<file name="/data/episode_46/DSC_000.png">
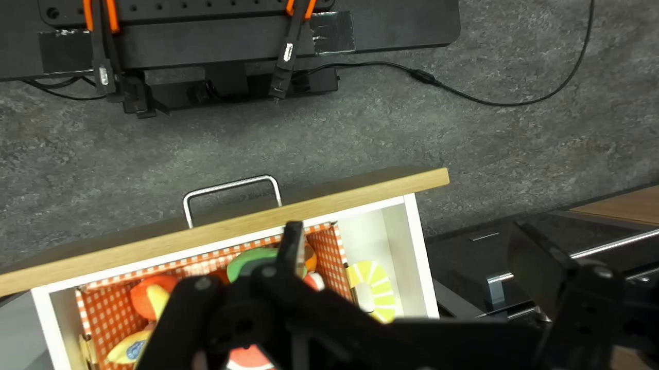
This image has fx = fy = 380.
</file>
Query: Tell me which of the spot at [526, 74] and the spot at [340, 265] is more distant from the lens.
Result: The spot at [526, 74].
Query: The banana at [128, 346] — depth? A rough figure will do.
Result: ~38 cm.
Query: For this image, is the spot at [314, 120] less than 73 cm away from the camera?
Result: Nope.
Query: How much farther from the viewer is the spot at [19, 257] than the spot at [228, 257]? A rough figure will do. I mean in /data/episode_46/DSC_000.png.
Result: ~61 cm.
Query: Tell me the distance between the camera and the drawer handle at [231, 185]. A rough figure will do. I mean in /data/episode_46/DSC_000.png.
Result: ~43 cm.
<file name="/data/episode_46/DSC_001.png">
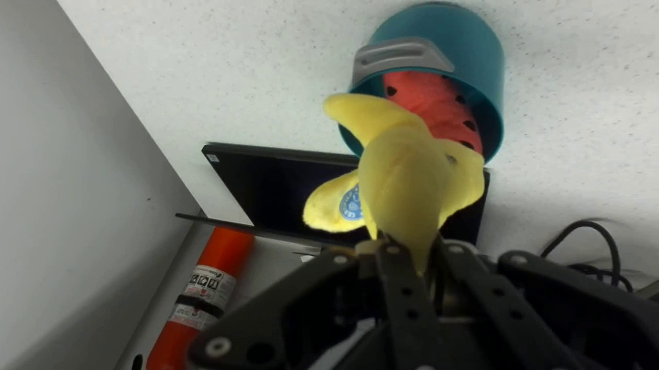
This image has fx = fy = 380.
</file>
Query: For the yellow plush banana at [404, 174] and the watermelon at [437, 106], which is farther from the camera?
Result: The watermelon.
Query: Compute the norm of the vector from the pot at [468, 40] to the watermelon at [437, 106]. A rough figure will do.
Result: ~4 cm.
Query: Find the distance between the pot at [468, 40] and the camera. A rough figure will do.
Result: ~24 cm.
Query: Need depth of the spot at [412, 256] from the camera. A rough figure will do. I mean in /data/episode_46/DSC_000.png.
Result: ~44 cm.
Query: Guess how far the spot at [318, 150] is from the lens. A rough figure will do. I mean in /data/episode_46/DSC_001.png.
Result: ~45 cm.
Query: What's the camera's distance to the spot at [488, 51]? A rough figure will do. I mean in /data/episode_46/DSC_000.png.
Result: ~127 cm.
